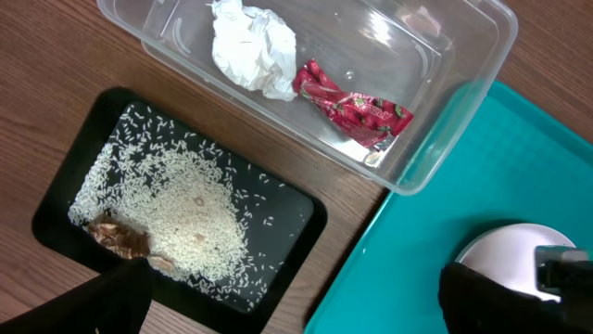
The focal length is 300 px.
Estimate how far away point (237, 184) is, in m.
0.354
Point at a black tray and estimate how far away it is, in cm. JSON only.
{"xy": [56, 204], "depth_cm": 34.1}
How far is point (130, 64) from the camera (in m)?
0.335
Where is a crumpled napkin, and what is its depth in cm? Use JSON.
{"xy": [251, 46], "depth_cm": 30.4}
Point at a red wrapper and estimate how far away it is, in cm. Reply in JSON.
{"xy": [352, 104], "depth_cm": 31.7}
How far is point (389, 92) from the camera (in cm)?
35.6
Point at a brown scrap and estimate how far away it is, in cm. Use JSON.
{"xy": [121, 236], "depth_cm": 33.9}
